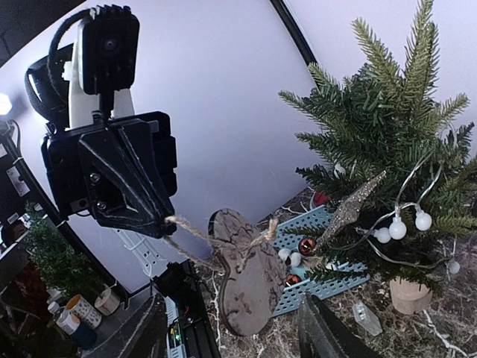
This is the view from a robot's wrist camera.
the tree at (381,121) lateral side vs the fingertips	right
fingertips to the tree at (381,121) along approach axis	118 mm
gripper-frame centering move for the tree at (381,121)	119 mm right, 53 mm up
